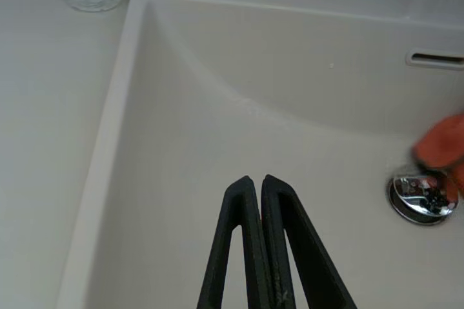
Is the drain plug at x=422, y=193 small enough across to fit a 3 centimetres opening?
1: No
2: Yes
1: No
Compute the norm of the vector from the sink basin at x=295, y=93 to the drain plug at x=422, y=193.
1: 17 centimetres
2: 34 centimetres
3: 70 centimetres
1: 17 centimetres
